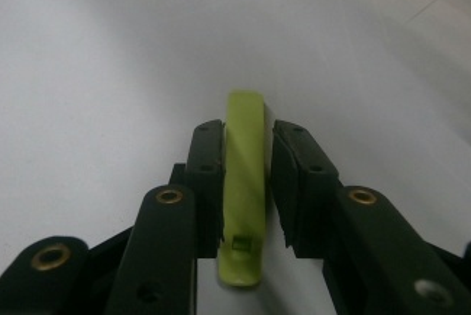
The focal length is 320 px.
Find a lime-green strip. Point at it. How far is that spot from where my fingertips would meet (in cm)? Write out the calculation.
Where the fingertips would meet: pixel (247, 164), depth ≈ 11.2 cm
Lime-green strip: pixel (244, 185), depth ≈ 8.9 cm
Forward = object depth − fingertip depth = 8.9 − 11.2 = -2.3 cm
Right of the fingertips ≈ -0.3 cm
Down from the fingertips ≈ 0.4 cm
Total distance = √(forward² + right² + down²) = √((-2.3)² + (-0.3)² + 0.4²) = 2.4 cm
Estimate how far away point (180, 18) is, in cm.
14.2
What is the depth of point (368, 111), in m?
0.12
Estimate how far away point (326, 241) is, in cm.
7.4
